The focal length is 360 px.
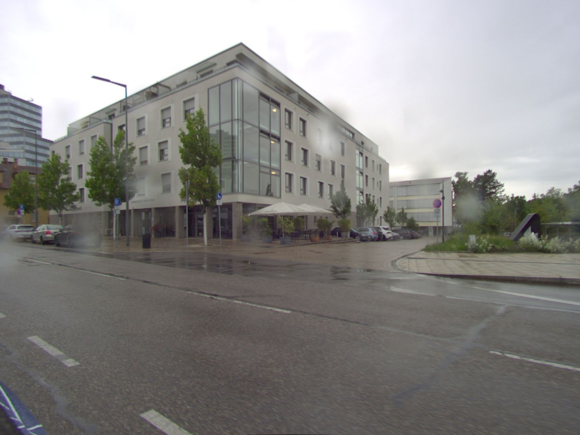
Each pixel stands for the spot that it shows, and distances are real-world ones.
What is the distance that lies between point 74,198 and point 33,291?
3646 centimetres

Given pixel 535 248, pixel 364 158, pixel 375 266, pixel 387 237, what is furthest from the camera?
pixel 364 158

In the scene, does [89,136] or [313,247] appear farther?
[89,136]

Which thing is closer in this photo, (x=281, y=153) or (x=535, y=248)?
(x=535, y=248)

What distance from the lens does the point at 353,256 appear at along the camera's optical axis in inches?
726

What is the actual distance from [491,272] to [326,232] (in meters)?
18.2

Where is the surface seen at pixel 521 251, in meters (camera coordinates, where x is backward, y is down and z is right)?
(-21.79, 1.99, 14.00)

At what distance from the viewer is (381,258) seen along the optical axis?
17.7m

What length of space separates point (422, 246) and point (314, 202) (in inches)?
732

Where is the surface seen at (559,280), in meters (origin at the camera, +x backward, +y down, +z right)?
(-8.87, 1.50, 6.62)

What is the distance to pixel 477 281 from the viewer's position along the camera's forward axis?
32.6 ft

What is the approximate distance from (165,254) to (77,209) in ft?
116

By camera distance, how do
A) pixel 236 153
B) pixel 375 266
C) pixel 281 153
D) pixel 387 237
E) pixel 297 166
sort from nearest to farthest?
pixel 375 266 → pixel 236 153 → pixel 281 153 → pixel 297 166 → pixel 387 237

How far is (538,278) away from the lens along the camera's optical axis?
917cm

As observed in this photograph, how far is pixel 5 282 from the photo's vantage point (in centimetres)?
951

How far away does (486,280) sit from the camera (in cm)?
994

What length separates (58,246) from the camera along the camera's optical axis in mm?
24268

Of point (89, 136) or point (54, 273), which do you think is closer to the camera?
point (54, 273)

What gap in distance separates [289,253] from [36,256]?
13113mm

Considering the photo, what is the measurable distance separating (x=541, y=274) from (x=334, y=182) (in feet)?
121

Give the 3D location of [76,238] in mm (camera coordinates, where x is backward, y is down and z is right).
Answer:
(-22451, 1282, -13189)

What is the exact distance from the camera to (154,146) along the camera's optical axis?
3520 cm

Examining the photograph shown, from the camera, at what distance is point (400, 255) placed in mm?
19911
